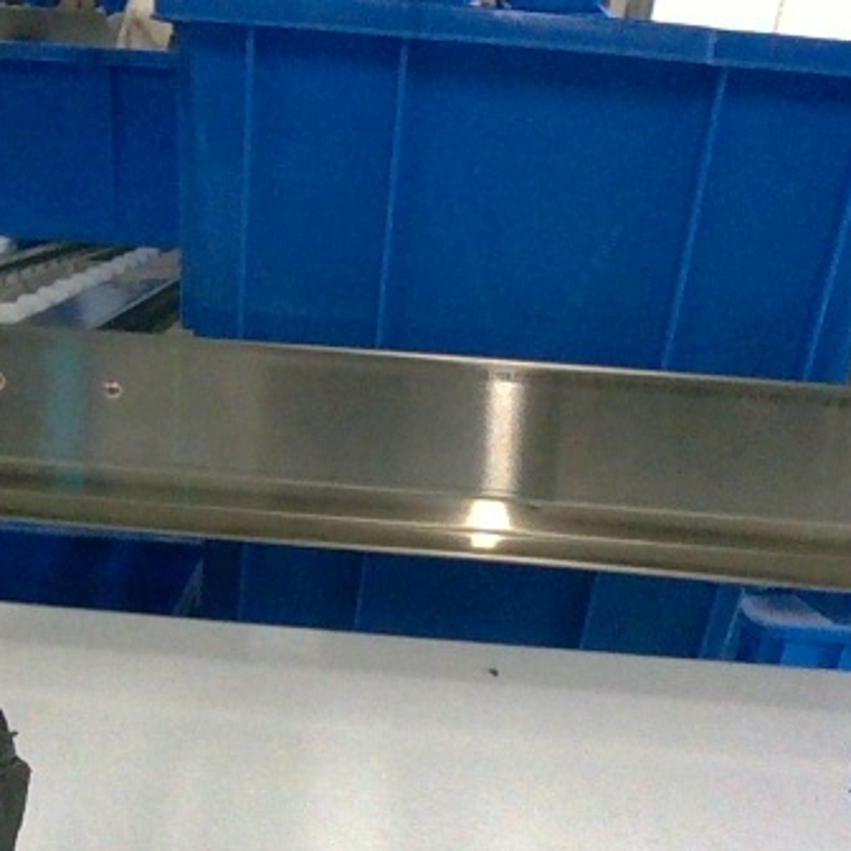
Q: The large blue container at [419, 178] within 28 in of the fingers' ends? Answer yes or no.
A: yes
